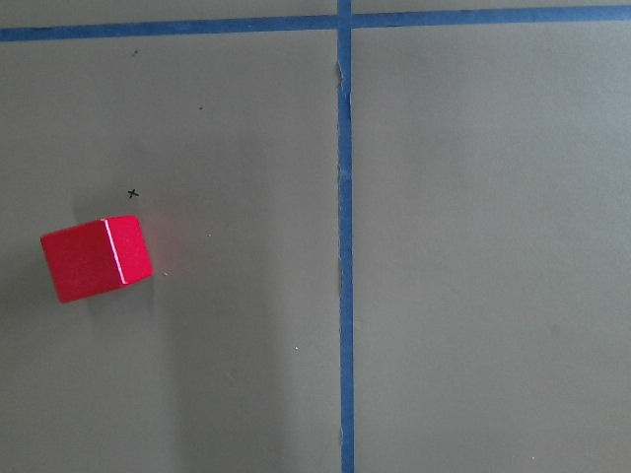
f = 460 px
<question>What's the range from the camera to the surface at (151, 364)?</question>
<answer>36.6 cm</answer>
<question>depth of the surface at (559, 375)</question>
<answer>35.1 cm</answer>
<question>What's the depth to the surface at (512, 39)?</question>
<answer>33.2 cm</answer>
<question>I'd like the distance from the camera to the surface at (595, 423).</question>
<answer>35.2 cm</answer>
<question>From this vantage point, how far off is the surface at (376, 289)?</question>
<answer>35.2 cm</answer>
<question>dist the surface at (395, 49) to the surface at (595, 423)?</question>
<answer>32.5 cm</answer>
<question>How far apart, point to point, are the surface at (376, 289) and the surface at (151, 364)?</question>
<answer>18.9 cm</answer>
